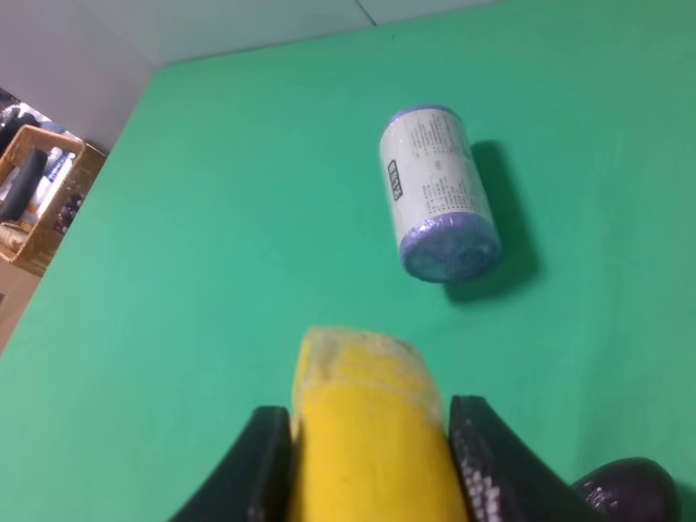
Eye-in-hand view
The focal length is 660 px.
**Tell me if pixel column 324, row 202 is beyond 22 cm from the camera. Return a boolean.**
True

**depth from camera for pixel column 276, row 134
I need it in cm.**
60.9 cm

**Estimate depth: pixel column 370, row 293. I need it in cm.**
46.3 cm

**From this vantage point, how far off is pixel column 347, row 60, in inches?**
23.7 in

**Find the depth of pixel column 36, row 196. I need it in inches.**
61.7 in

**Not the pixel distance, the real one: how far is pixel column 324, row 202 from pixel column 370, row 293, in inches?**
4.1 in

